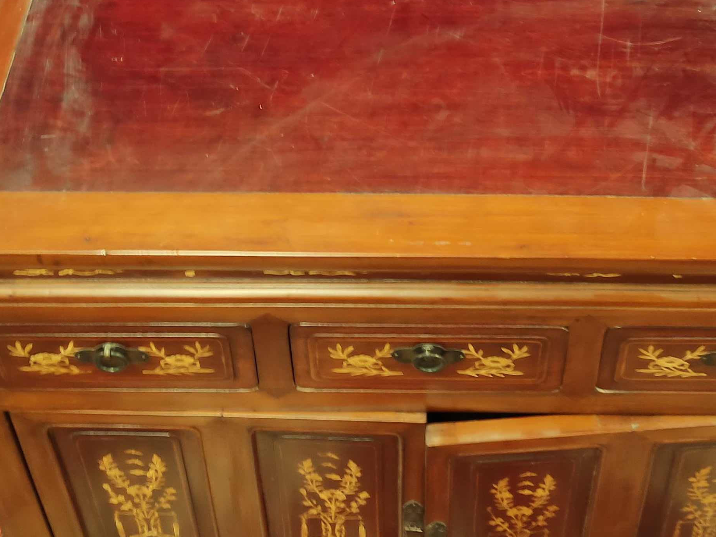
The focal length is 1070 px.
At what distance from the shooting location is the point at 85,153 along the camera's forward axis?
110cm

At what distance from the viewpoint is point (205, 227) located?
102 cm

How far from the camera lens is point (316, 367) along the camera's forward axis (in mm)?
1122

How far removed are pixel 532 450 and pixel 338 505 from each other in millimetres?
262

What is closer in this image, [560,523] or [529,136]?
[529,136]

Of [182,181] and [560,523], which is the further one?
[560,523]

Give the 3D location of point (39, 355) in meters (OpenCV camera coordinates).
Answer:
(-0.33, 0.09, 1.12)

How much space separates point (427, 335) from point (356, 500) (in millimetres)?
308

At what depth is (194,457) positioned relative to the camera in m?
1.24

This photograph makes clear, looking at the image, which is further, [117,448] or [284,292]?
[117,448]

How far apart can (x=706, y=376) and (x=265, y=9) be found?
639 millimetres

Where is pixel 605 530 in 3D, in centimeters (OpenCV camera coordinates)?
(30, 32, 129)

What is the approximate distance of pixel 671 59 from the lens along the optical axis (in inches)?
45.9

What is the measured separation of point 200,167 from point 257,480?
1.31 feet

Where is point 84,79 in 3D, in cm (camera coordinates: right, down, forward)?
(-29, -20, 117)

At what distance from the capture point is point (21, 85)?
1.16 metres

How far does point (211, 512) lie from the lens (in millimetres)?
1311

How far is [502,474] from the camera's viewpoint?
4.03 feet

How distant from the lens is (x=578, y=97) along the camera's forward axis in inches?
44.6

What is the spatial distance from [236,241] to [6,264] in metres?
0.22

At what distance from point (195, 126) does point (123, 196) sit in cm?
12
